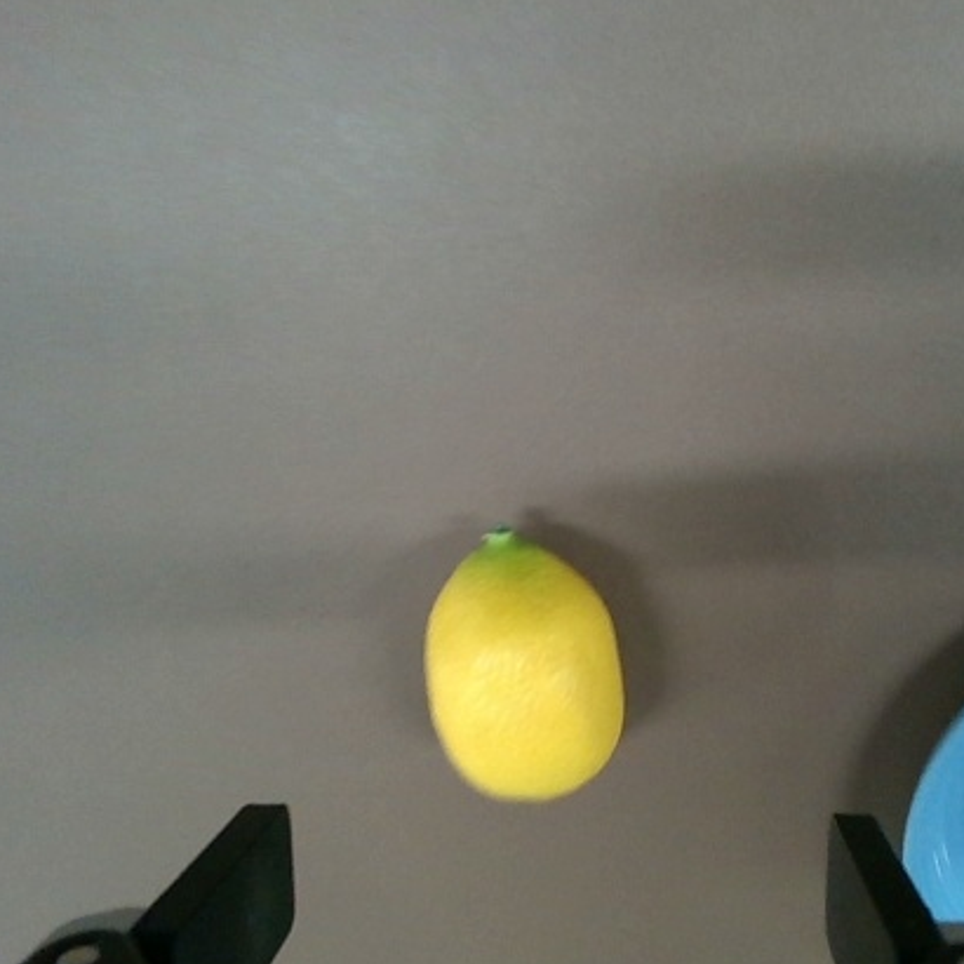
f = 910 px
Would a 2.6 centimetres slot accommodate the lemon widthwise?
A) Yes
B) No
B
